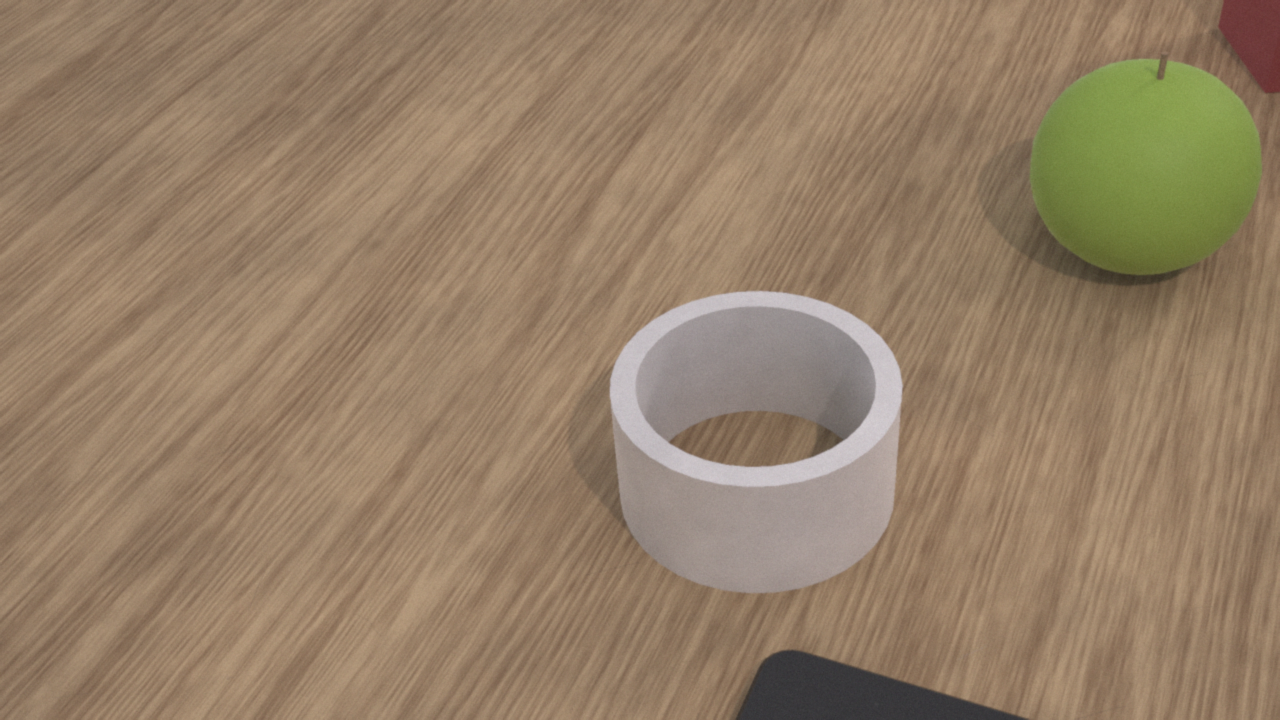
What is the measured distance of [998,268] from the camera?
582 millimetres

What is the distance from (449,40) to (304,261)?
0.186 m

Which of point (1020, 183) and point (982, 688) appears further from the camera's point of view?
point (1020, 183)

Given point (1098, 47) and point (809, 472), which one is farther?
point (1098, 47)

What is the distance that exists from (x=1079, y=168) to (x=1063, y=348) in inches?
2.59

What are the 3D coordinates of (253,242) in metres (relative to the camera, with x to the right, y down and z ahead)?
(-0.163, -0.050, 0.626)

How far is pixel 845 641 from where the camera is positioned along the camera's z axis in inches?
17.69

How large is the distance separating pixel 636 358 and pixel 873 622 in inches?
4.41

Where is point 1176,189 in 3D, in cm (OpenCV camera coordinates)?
(18.9, -6.0, 52.2)

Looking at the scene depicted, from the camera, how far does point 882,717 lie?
418 millimetres

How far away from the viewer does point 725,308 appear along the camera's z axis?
0.497 meters

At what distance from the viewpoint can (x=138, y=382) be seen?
0.561 metres

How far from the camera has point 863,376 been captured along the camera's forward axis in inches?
19.01

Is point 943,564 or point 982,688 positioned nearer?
point 982,688

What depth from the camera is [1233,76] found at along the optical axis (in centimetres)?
67.7

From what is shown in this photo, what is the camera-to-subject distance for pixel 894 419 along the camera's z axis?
452mm

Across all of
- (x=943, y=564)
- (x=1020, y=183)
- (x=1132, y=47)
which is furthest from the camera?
(x=1132, y=47)

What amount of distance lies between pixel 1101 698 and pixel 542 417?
21.3 cm

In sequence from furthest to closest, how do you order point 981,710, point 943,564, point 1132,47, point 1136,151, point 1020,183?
point 1132,47
point 1020,183
point 1136,151
point 943,564
point 981,710

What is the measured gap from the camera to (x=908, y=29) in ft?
2.390

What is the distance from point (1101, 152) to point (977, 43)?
0.659 feet

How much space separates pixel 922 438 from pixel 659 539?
106mm

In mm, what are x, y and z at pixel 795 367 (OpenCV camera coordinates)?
(54, 3, 511)
